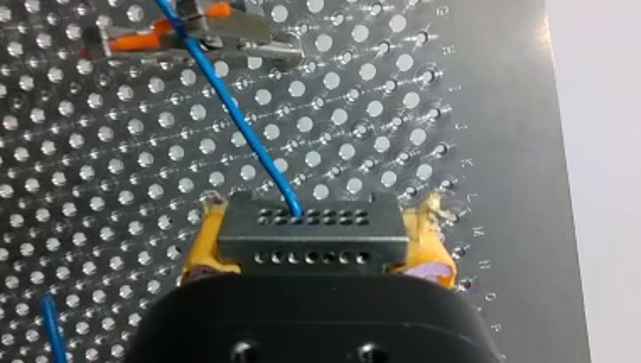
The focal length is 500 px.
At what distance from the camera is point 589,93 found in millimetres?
266

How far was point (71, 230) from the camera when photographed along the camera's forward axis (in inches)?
12.72

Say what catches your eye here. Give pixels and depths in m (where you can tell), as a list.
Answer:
- clip (198, 37)
- connector (309, 230): 0.118 m

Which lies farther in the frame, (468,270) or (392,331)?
(468,270)

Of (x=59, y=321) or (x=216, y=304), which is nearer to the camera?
(x=216, y=304)

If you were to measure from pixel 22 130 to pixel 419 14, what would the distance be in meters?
0.25

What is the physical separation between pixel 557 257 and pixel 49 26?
1.049 feet

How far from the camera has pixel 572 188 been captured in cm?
27.7

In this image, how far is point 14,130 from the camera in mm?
314

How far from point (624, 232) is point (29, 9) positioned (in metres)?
0.36

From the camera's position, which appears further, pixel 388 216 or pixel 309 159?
pixel 309 159

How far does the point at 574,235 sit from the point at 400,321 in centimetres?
23.8

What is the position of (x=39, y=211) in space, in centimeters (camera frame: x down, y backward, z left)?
(2.0, -32.5, 18.2)

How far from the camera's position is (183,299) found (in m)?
0.08

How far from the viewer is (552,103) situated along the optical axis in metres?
0.27

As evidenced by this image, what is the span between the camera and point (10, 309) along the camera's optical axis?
34.3cm

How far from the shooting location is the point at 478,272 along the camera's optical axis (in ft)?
0.96

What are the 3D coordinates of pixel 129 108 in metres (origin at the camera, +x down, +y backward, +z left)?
(-0.043, -0.300, 0.114)
